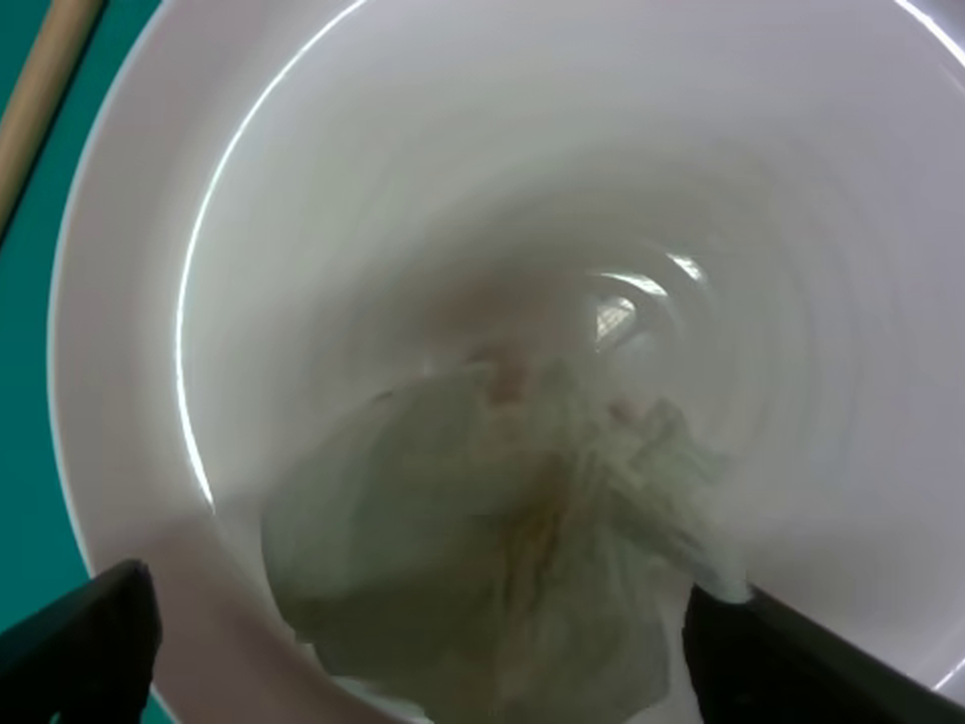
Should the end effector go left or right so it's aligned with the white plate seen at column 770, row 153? right
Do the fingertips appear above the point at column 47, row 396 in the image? no
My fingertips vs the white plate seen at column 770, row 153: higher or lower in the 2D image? lower
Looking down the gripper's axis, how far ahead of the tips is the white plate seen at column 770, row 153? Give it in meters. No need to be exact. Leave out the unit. 0.05
